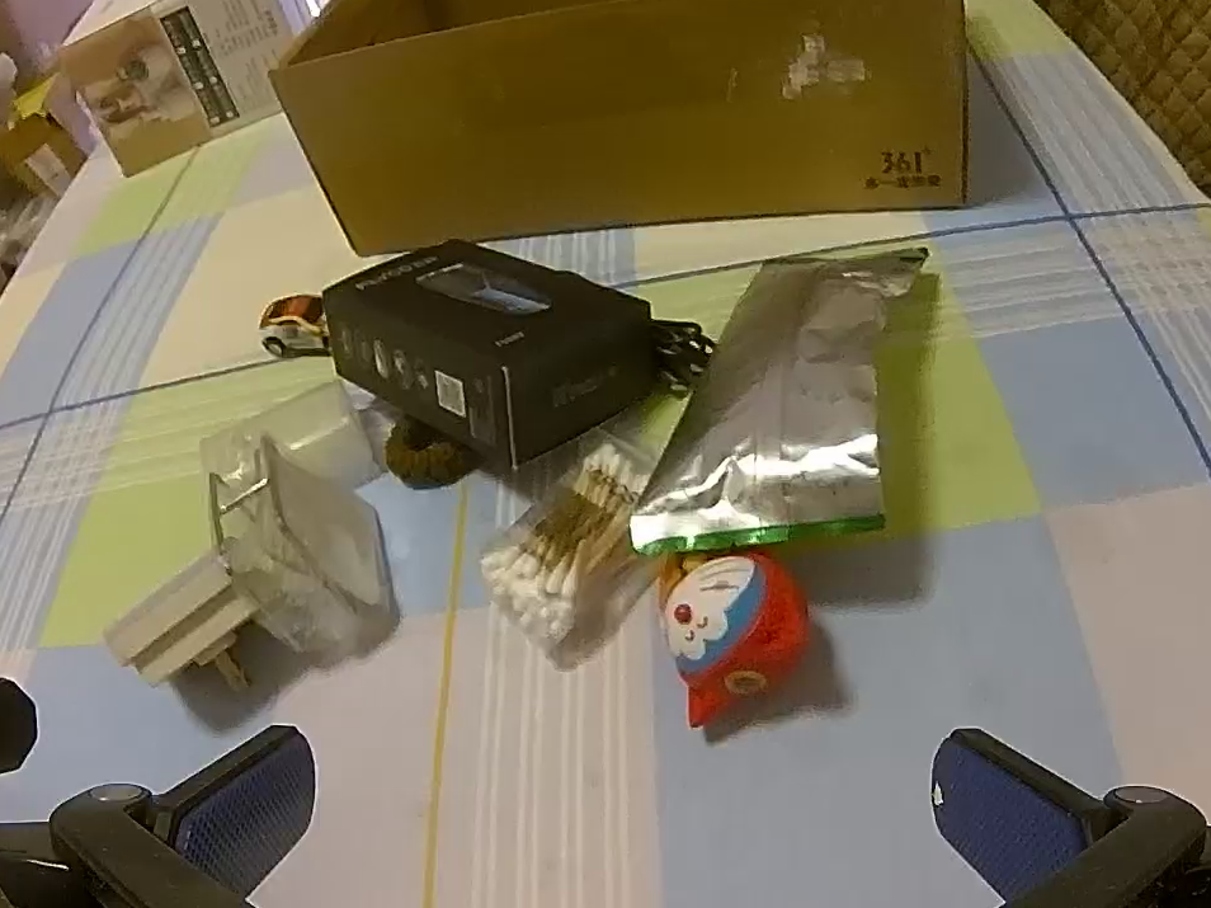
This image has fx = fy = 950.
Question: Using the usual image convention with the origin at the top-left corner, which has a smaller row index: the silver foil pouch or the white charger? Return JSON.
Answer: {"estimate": "the silver foil pouch"}

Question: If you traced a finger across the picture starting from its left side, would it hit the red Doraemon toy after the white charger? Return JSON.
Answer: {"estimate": "yes"}

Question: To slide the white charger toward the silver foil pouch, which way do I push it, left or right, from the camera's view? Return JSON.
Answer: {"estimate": "right"}

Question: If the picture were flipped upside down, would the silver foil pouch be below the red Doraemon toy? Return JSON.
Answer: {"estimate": "yes"}

